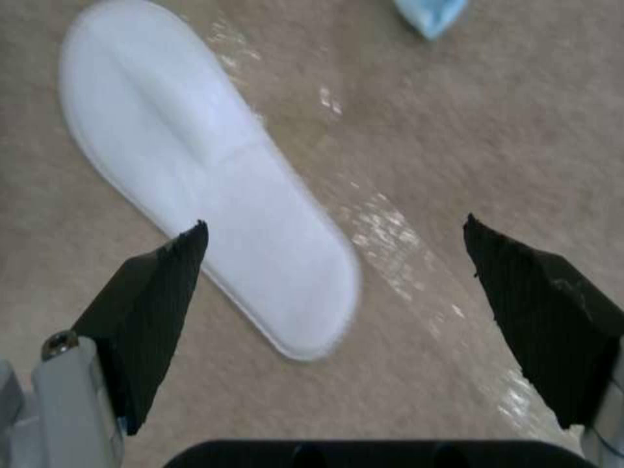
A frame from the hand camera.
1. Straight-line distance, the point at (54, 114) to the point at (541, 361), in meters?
Close to 0.330 m.
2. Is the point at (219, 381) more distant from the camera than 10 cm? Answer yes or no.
yes
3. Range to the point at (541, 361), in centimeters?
I'd estimate 8.7 cm.
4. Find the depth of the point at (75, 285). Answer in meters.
Roughly 0.240 m from the viewpoint.
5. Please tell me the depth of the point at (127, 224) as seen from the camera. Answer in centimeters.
Looks like 24.9 cm.
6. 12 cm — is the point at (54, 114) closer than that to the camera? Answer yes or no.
no
